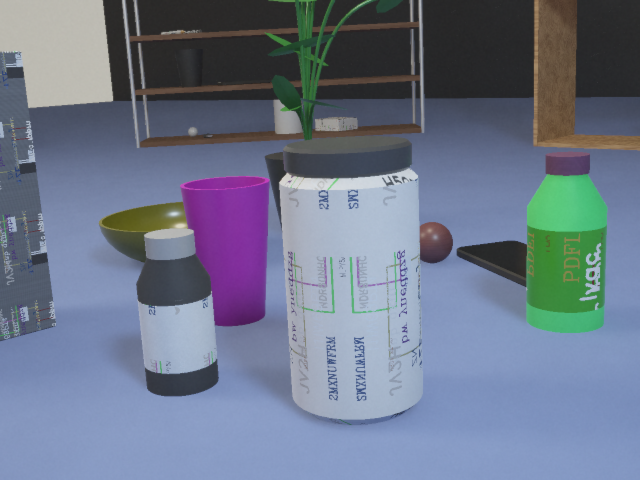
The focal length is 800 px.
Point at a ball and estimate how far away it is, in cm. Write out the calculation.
Pixel: (434, 242)
Edge pixels: (436, 222), (436, 262)
Size in the image = 262 − 222 = 40 px
Actual size ≈ 3.8 cm
Distance = focal length × actual size ÷ size in the image = 800 × 3.8 ÷ 40 = 76.0 cm
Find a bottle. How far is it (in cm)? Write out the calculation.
Pixel: (566, 248)
Edge pixels: (565, 332), (567, 152)
Size in the image = √((567 − 565)² + (332 − 152)²) = 180 px
Actual size ≈ 12.6 cm
Distance = focal length × actual size ÷ size in the image = 800 × 12.6 ÷ 180 = 56.0 cm
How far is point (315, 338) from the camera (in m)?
0.426
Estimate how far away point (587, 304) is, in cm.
55.6
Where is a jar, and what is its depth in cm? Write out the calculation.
Pixel: (352, 277)
Edge pixels: (286, 284), (420, 276)
Size in the image = √((420 − 286)² + (284 − 276)²) = 134 px
Actual size ≈ 7.3 cm
Distance = focal length × actual size ÷ size in the image = 800 × 7.3 ÷ 134 = 43.6 cm
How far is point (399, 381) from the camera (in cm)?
43.1
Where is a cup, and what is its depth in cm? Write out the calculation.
Pixel: (231, 242)
Edge pixels: (224, 177), (224, 325)
Size in the image = 325 − 177 = 148 px
Actual size ≈ 12.0 cm
Distance = focal length × actual size ÷ size in the image = 800 × 12.0 ÷ 148 = 64.9 cm
